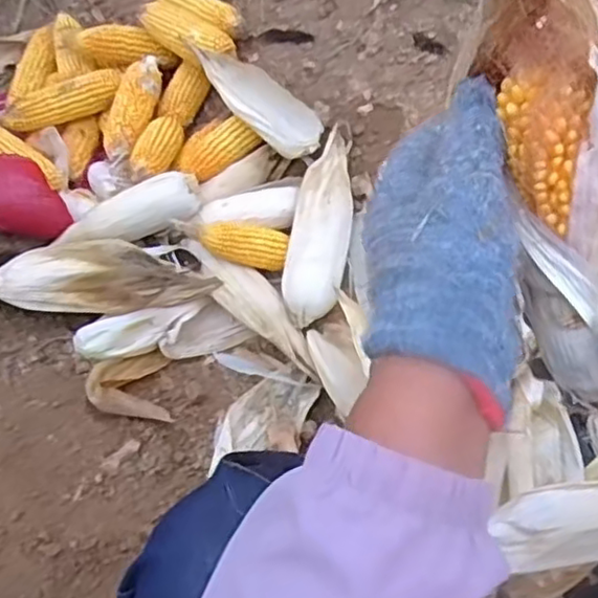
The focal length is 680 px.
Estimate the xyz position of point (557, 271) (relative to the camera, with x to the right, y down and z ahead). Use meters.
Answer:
(0.114, -0.012, 0.300)

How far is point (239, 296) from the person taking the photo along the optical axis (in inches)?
33.50

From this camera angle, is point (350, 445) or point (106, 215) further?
point (106, 215)

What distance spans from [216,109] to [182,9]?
14.7 centimetres

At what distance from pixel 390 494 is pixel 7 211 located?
0.781 metres

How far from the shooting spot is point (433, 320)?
26.4cm

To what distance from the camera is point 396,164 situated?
317 millimetres

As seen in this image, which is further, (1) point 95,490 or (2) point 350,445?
(1) point 95,490

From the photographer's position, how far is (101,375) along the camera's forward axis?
82.0 centimetres

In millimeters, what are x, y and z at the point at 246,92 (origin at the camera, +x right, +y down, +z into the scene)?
(-68, -270, 896)

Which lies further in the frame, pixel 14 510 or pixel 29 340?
pixel 29 340

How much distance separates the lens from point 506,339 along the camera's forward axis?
0.279 metres

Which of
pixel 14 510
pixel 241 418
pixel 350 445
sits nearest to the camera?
pixel 350 445

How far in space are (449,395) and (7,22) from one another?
48.84 inches

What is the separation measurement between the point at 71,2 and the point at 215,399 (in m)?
0.787

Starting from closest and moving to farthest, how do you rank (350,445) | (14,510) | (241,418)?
(350,445)
(14,510)
(241,418)

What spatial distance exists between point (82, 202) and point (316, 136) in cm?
33.5

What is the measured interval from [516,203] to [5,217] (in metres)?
0.765

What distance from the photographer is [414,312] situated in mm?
269

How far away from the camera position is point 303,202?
86.7cm

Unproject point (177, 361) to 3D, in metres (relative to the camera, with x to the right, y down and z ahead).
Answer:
(-0.156, 0.081, 0.882)

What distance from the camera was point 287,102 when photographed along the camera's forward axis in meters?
0.906

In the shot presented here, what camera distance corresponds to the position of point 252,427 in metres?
0.837
